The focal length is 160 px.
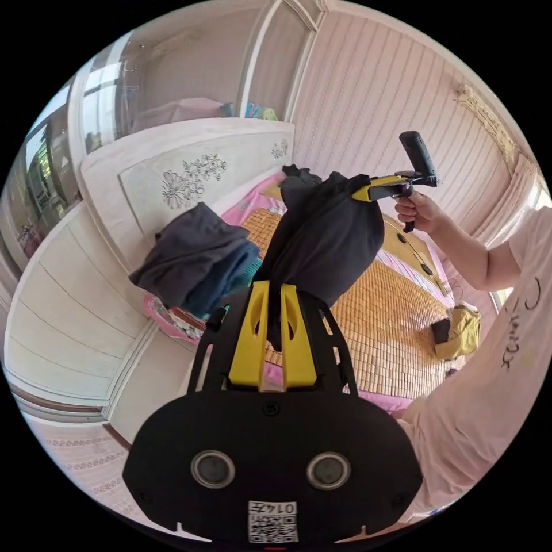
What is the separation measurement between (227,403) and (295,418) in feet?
0.078

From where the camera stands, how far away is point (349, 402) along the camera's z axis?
46mm

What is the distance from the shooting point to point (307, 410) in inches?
1.77

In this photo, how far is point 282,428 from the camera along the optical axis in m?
0.040

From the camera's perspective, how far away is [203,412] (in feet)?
0.138

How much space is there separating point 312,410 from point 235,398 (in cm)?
2.8

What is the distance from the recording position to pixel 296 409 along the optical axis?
4.5cm

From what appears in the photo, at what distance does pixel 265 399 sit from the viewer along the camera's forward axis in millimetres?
49

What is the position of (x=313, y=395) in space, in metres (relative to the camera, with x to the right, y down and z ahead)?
(0.013, 0.041, 0.050)

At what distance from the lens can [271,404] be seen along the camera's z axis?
48mm

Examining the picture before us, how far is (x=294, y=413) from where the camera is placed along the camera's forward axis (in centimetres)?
4.4

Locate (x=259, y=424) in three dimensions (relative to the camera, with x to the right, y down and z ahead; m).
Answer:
(-0.006, 0.047, 0.041)

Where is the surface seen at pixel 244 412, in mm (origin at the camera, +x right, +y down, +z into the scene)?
(-11, 44, 44)

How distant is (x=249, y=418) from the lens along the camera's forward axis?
4.2 cm
